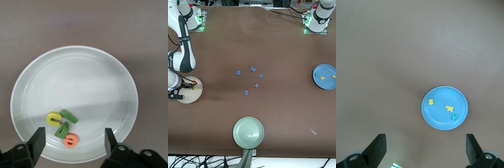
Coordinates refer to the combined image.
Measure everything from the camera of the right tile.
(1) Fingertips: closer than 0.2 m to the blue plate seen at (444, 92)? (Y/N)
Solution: N
